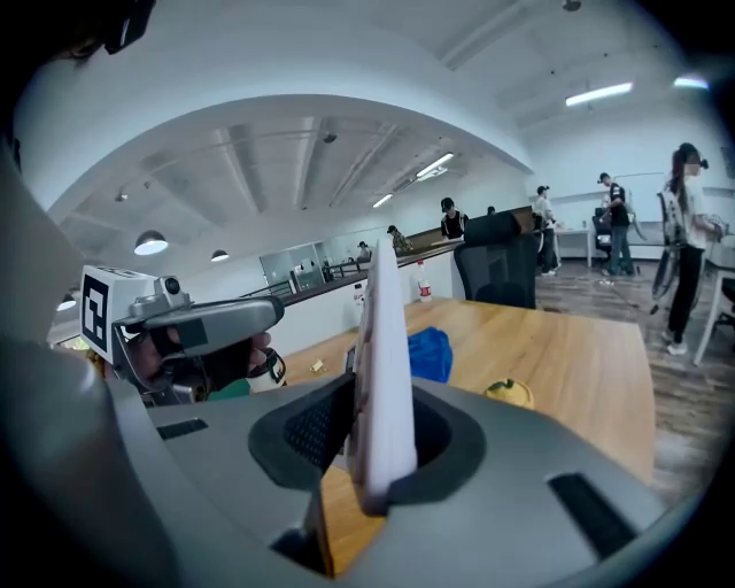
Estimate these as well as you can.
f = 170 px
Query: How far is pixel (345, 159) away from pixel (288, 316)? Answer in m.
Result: 4.34
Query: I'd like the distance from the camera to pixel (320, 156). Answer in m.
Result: 3.22
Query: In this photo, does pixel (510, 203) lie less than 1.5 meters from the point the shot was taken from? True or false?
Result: false
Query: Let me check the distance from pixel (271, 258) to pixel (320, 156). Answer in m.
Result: 3.64
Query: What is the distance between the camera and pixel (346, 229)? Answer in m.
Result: 6.20
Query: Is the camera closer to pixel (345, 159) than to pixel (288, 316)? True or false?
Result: false
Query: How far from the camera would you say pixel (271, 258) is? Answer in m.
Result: 5.34
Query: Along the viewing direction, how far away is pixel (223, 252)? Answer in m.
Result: 3.85
